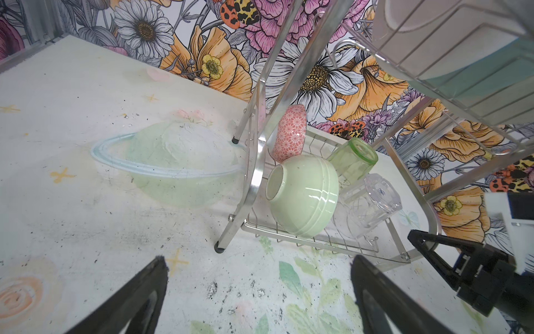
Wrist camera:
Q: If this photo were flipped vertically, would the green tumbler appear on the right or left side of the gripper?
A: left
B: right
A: B
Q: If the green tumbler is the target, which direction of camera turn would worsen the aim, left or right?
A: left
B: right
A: A
